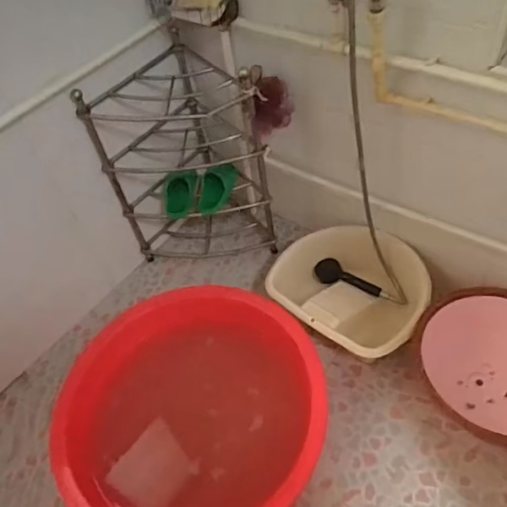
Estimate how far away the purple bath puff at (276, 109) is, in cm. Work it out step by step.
Endpoints: (269, 76), (269, 134)
Actual size ≈ 16.7 cm
Apparent size = 134 - 76 = 58 px
Focal length ≈ 480 px
Depth = focal length × actual size / apparent size = 480 × 16.7 / 58 = 138.2 cm
